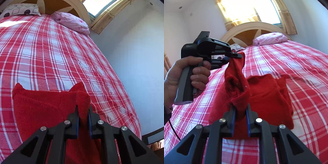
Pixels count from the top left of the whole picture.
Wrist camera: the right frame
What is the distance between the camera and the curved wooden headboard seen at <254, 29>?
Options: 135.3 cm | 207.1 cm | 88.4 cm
135.3 cm
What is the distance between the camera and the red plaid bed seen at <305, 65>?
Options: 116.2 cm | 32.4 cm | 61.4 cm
32.4 cm
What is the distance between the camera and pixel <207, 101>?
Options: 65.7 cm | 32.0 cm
32.0 cm
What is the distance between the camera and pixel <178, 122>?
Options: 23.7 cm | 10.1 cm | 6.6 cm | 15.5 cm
23.7 cm
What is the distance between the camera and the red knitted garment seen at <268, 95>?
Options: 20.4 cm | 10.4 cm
20.4 cm
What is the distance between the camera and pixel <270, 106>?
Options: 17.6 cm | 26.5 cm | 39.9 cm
17.6 cm
